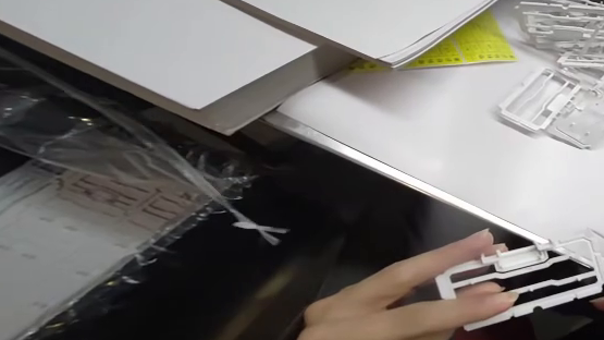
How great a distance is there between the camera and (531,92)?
260 millimetres

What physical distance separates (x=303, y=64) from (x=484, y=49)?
13.9 cm

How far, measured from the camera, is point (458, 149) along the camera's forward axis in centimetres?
26.4

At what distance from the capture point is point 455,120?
0.902ft

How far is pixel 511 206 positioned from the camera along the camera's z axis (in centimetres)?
23.1

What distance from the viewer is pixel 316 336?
19.4cm

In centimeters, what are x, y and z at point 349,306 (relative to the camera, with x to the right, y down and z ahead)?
(1.7, 9.1, 20.4)

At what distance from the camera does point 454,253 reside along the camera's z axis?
17.3cm

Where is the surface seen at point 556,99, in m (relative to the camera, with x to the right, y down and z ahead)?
(0.177, -0.082, 0.249)

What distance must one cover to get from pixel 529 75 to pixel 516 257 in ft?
0.707

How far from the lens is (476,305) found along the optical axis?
0.531 feet

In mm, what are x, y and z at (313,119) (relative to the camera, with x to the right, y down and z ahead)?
(3, -47, 299)

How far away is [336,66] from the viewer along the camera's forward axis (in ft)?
1.007

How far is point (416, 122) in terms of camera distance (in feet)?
0.923
